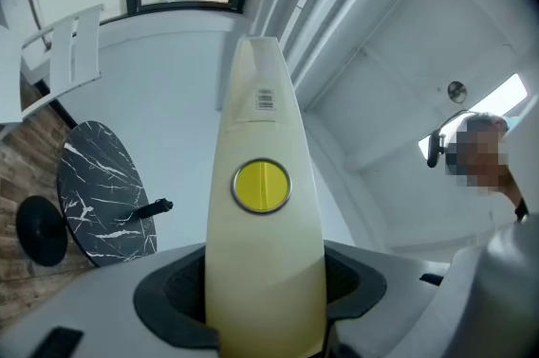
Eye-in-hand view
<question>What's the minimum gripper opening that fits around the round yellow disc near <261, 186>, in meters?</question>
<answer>0.043 m.</answer>
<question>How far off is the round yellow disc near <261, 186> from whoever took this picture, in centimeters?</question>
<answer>10.2 cm.</answer>
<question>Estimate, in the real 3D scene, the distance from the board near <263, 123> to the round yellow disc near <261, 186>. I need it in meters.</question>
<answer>0.055 m.</answer>
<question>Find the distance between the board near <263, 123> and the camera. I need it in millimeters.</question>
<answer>118 mm.</answer>
